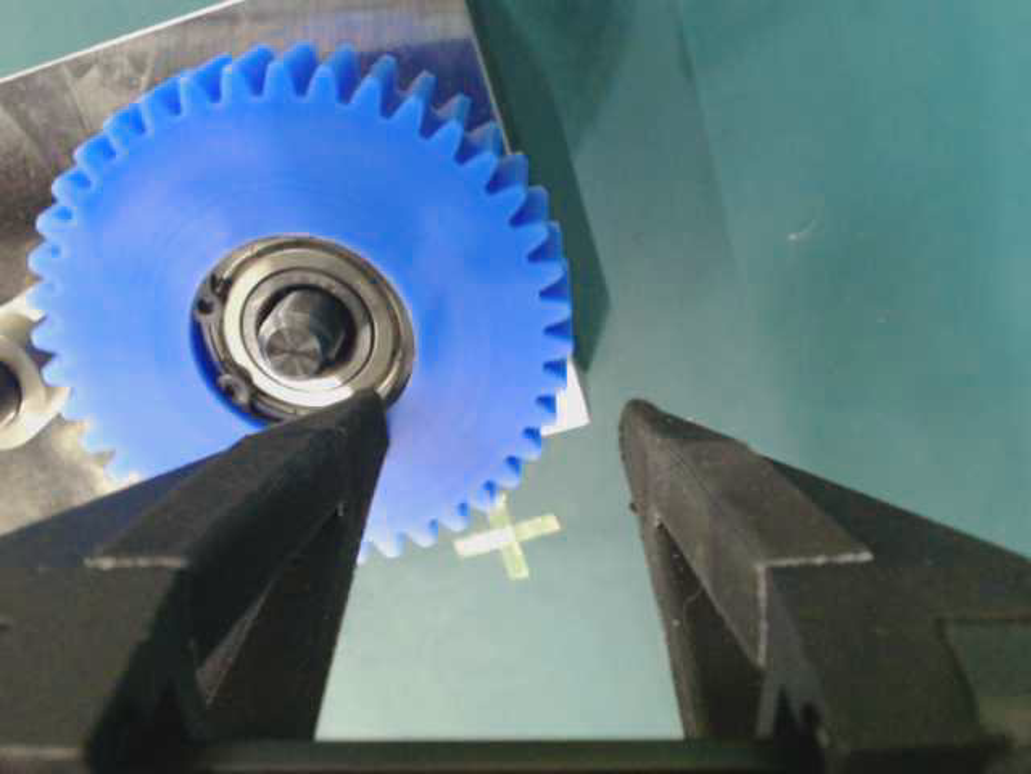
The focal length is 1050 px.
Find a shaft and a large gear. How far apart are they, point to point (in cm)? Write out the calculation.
Shaft: pixel (303, 345), depth ≈ 16.1 cm
Large gear: pixel (308, 308), depth ≈ 16.1 cm
Gap in the image plane ≈ 0.6 cm
Depth gap = 16.1 - 16.1 = 0.0 cm
Straight-line distance = √(gap in the image plane² + depth gap²) = √(0.6² + 0.0²) = 0.6 cm
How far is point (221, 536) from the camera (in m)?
0.100
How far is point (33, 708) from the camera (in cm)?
7.6
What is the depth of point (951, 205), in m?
0.223
